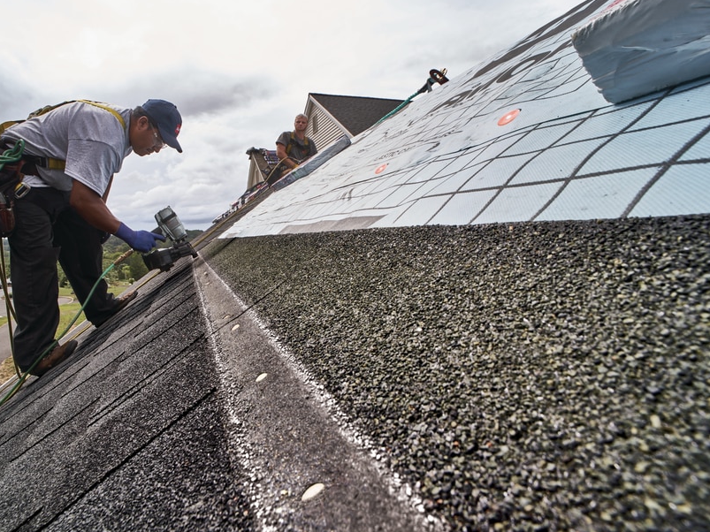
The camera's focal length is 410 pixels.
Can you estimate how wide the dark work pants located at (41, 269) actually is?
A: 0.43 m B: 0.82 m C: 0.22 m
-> A
